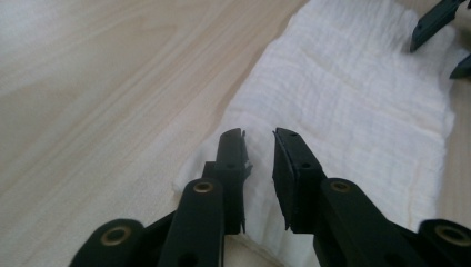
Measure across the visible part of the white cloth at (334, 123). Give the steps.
Actual size ≈ 15.0 cm
Edges: (253, 68), (438, 193)
Apparent size = √((438 − 253)² + (193 − 68)²) = 223 px
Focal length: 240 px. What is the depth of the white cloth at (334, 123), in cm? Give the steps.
Depth = focal length × actual size / apparent size = 240 × 15.0 / 223 = 16.1 cm
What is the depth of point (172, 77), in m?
0.152
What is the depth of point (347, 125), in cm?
16.8
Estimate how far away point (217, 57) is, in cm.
16.9
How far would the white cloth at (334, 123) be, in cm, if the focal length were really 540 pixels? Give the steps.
Depth = focal length × actual size / apparent size = 540 × 15.0 / 223 = 36.3 cm
